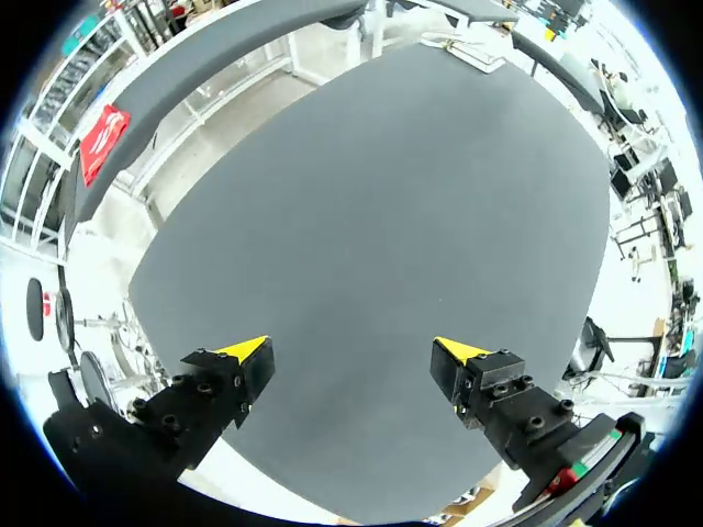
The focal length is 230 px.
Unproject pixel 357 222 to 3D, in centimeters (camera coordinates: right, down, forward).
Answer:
(0.8, -5.1, 30.0)

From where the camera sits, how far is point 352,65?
4.540 ft

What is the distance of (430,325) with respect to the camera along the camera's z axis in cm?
27.1

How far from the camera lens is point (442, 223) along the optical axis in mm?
298

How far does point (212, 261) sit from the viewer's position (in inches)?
11.53

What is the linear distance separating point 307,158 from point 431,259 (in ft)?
0.755

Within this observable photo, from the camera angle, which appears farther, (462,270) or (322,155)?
(322,155)

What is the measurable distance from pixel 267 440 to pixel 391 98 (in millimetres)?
598

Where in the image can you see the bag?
[468, 49]

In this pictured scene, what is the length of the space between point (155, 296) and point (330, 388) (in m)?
0.318

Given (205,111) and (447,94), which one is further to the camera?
(205,111)

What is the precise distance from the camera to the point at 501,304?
273 millimetres

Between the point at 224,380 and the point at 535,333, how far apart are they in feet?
1.271

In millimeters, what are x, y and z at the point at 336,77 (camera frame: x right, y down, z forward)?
(-30, -376, 366)

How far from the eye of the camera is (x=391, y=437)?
0.241 m

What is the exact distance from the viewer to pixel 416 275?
0.933ft

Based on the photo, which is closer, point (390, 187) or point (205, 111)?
point (390, 187)

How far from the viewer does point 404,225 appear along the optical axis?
11.73 inches
